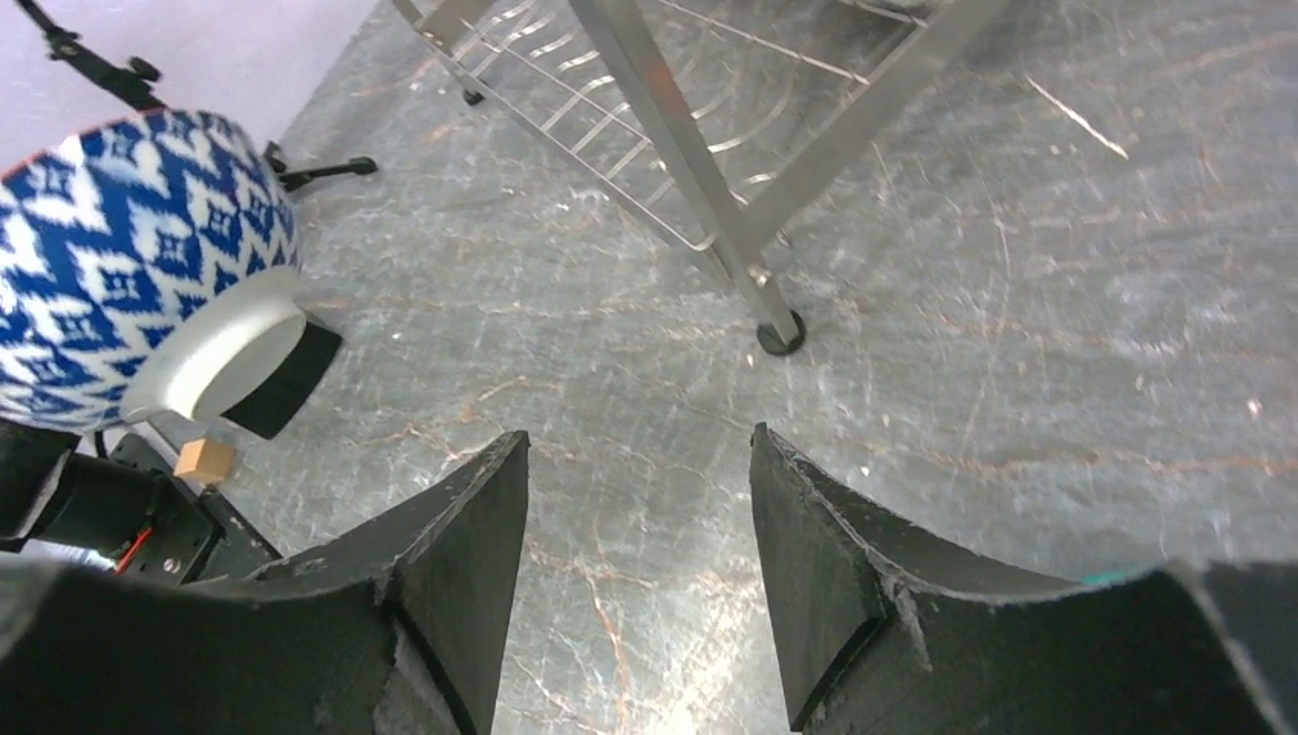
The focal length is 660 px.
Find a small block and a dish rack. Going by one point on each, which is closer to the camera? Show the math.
Small block: at (204, 466), depth ≈ 48.4 cm
Dish rack: at (808, 68), depth ≈ 39.7 cm
Compare the depths: 39.7 < 48.4
Answer: dish rack
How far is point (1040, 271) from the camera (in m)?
0.283
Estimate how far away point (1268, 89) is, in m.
0.273
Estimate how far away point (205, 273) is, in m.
0.187
